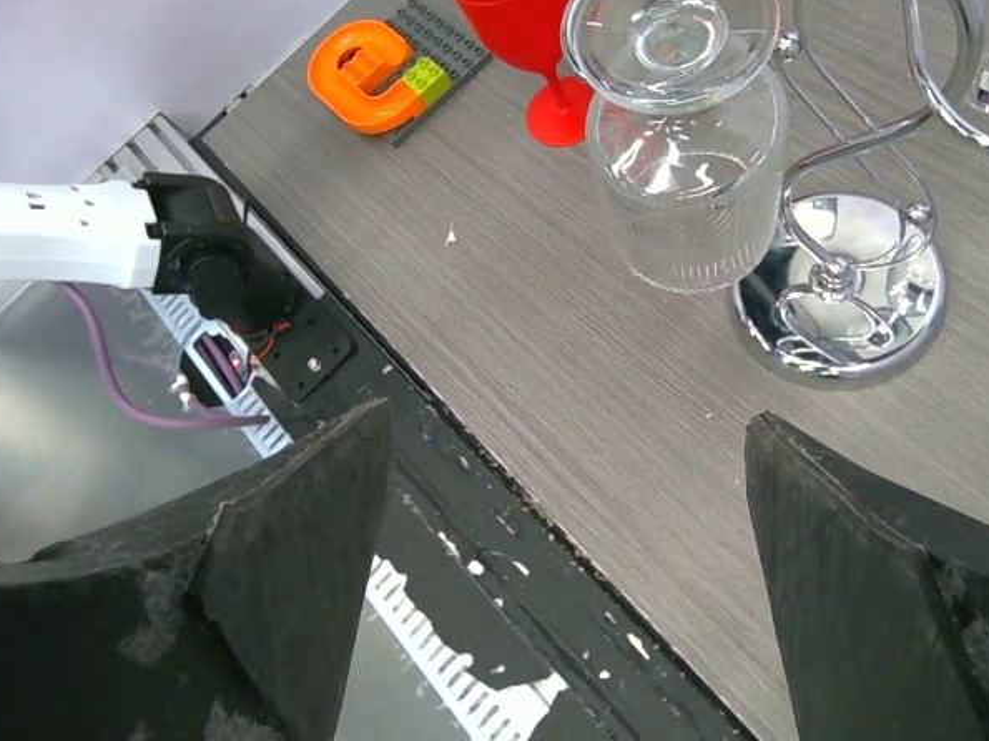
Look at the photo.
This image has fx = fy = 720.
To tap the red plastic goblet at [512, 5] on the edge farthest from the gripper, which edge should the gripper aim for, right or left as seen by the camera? left
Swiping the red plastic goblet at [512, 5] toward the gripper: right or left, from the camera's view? right
